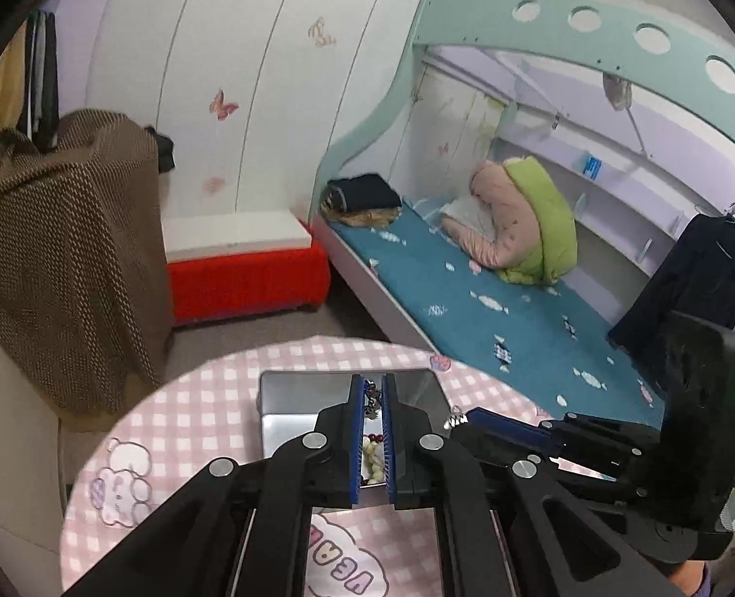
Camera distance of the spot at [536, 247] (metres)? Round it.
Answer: Around 1.22 metres
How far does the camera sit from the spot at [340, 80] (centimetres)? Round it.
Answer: Around 111 centimetres
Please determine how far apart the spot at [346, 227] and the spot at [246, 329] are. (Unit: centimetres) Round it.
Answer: Around 62 centimetres
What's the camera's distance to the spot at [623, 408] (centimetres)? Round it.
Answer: Around 77 centimetres
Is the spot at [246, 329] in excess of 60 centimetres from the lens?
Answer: Yes
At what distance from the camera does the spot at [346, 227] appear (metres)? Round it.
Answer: Around 1.30 metres
